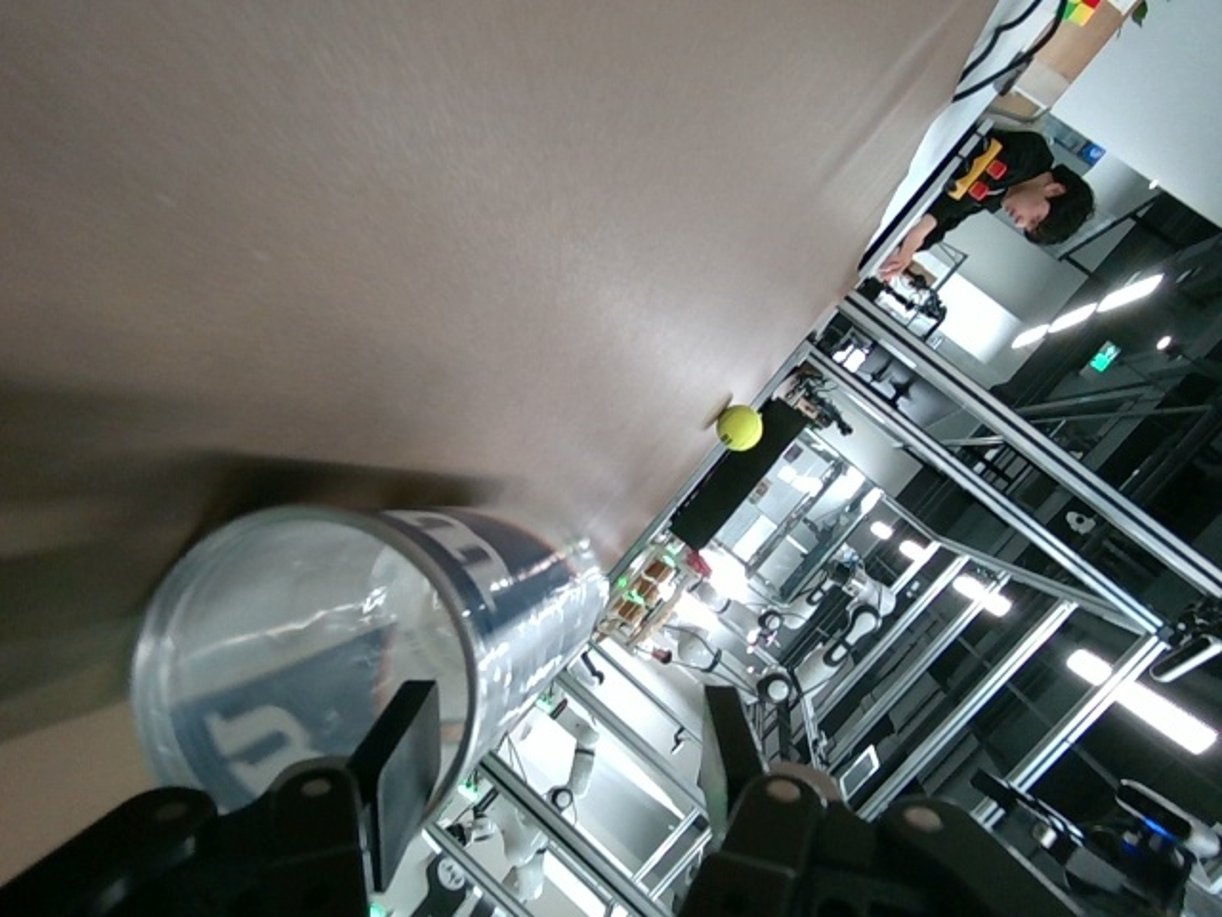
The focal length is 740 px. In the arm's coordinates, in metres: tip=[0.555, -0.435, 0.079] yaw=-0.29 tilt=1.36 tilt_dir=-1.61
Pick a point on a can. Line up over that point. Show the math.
Can: pixel (317, 621)
Going straight down, the gripper lands at: (483, 668)
Offset right in the image ≈ -0.026 m
Offset up in the image ≈ -0.038 m (measured parallel to the ground, though from here the point appears above the landing spot)
Image right, in the arm's axes = (cos(yaw), sin(yaw)) = (cos(-0.29), sin(-0.29)) = (0.958, -0.286)
Image up, in the arm's axes = (-sin(yaw), cos(yaw)) = (0.286, 0.958)
Move = offset right × image right + offset up × image up = -0.026 × (0.958, -0.286) + (-0.038) × (0.286, 0.958) = (-0.036, -0.029) m
Target = tip + move = (0.555, -0.435) + (-0.036, -0.029) = (0.519, -0.464) m
Distance to move = √((-0.036)² + (-0.029)²) = 0.046 m
Lined up before the move (within 0.02 m)? 0.046 ≥ 0.02, so no
